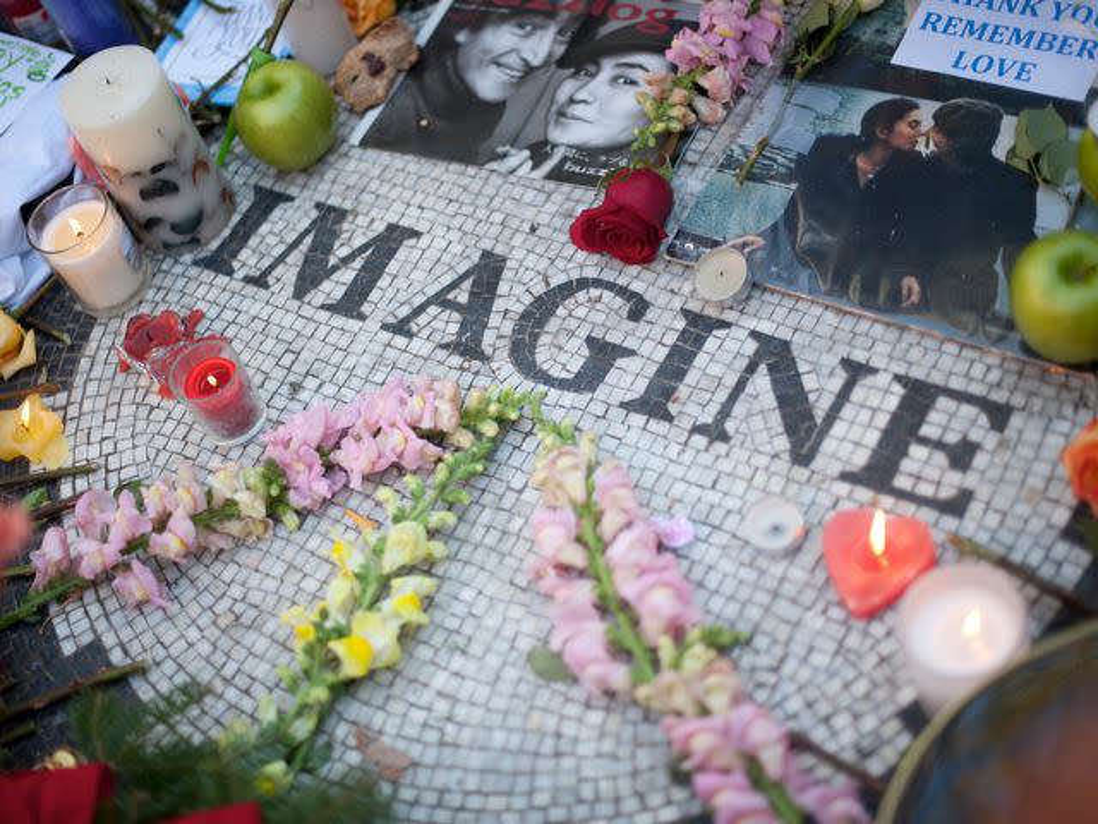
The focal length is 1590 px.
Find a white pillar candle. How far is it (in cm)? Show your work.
Position in the image: (146, 148)
Opposite edges: (91, 57), (203, 244)
Size in the image = √((203 − 91)² + (244 − 57)²) = 218 px
True size ≈ 13.7 cm
Depth = focal length × true size ÷ size in the image = 1590 × 13.7 ÷ 218 = 99.9 cm
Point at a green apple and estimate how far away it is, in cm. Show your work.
Position in the image: (287, 115)
Opposite edges: (268, 64), (306, 167)
Size in the image = √((306 − 268)² + (167 − 64)²) = 110 px
True size ≈ 7.2 cm
Depth = focal length × true size ÷ size in the image = 1590 × 7.2 ÷ 110 = 104.1 cm
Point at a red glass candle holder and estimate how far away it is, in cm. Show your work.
Position in the image: (217, 390)
Opposite edges: (184, 344), (251, 438)
Size in the image = √((251 − 184)² + (438 − 344)²) = 115 px
True size ≈ 6.9 cm
Depth = focal length × true size ÷ size in the image = 1590 × 6.9 ÷ 115 = 95.4 cm
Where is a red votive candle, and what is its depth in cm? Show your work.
Position in the image: (875, 557)
Opposite edges: (831, 574), (932, 536)
Size in the image = √((932 − 831)² + (574 − 536)²) = 108 px
True size ≈ 5.7 cm
Depth = focal length × true size ÷ size in the image = 1590 × 5.7 ÷ 108 = 83.9 cm
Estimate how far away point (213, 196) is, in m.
1.062
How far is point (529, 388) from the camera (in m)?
0.954
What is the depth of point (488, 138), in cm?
106.7
